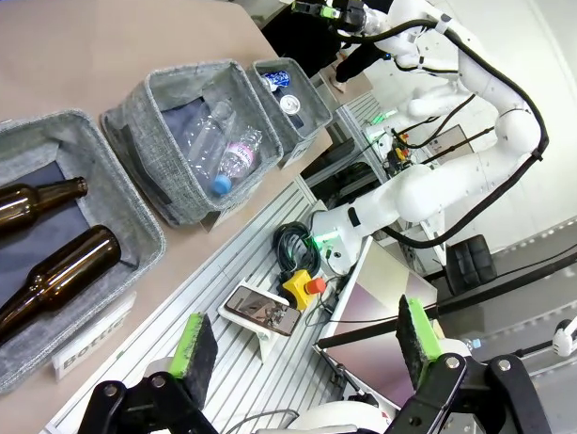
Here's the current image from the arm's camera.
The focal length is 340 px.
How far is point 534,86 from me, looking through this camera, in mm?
2389

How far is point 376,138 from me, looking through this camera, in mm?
1920

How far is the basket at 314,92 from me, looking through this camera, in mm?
977

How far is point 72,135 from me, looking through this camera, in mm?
375

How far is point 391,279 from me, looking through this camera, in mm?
1138

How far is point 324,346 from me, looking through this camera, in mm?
694

